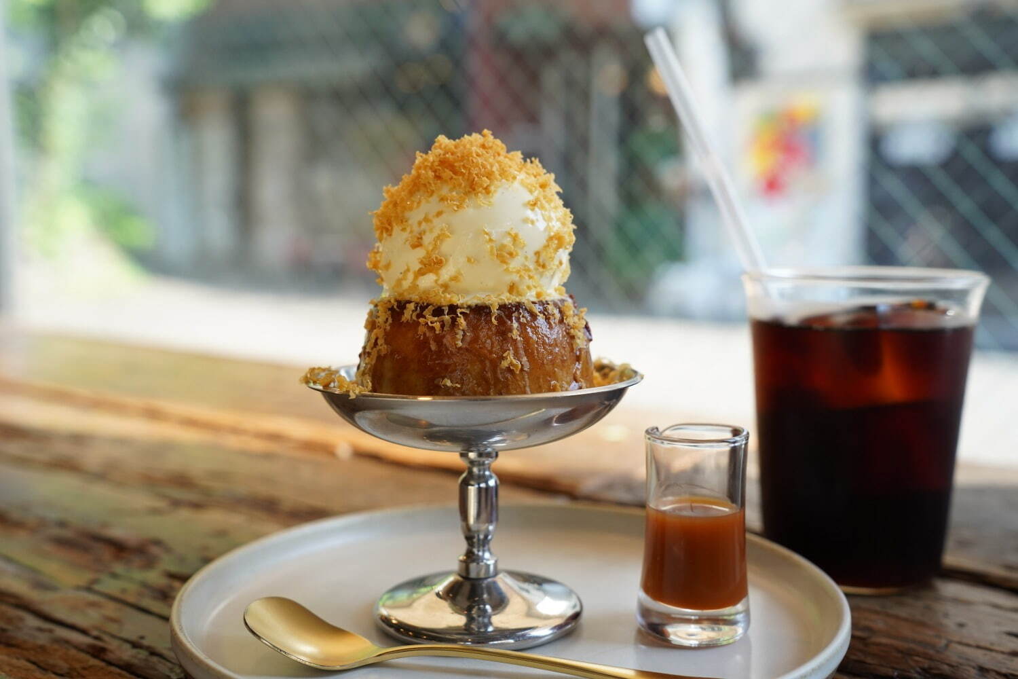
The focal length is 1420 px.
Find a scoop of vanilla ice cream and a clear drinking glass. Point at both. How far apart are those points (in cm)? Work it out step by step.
Scoop of vanilla ice cream: at (474, 228), depth ≈ 41.4 cm
Clear drinking glass: at (862, 413), depth ≈ 43.1 cm
Difference in the image plane ≈ 13.0 cm
Depth difference = 43.1 - 41.4 = 1.7 cm
Straight-line distance = √(difference in the image plane² + depth difference²) = √(13.0² + 1.7²) = 13.1 cm
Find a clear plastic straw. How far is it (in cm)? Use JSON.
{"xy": [704, 150], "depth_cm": 47.7}
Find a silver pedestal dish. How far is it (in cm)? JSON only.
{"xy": [478, 573], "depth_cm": 42.2}
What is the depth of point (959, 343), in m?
0.43
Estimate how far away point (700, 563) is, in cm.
38.9
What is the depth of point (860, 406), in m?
0.43
